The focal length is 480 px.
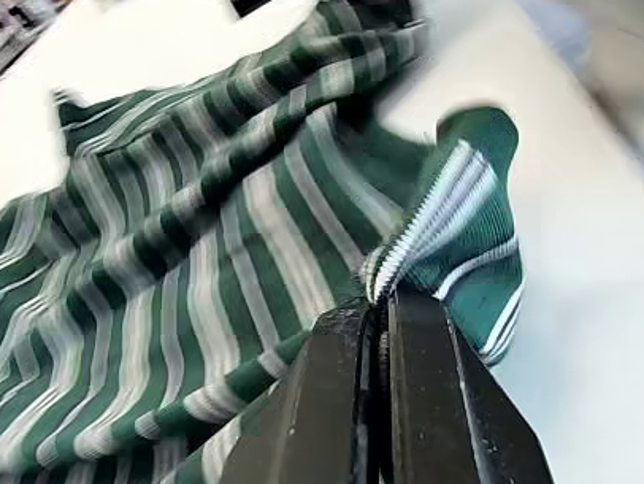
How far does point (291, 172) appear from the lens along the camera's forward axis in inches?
8.30

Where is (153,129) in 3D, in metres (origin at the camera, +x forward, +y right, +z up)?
(0.312, -0.103, 0.068)

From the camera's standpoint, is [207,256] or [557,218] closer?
[557,218]

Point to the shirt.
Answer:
[148, 307]

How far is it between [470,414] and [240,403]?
0.352 ft

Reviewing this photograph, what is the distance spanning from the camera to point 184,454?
151 mm

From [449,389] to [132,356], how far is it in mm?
175

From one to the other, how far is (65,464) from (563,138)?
0.220 m

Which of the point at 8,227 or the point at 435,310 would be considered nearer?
the point at 435,310

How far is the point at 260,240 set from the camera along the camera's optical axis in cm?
19.8

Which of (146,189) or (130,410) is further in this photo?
(146,189)

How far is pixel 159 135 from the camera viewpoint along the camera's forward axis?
0.308 metres

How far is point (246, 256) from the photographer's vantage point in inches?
7.84

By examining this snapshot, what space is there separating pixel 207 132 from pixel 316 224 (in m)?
0.139

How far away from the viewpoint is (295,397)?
63 millimetres

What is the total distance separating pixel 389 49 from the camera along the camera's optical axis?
252 mm

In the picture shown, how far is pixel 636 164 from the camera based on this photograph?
0.513ft

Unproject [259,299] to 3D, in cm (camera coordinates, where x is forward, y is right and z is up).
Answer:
(17.8, -2.3, -2.1)
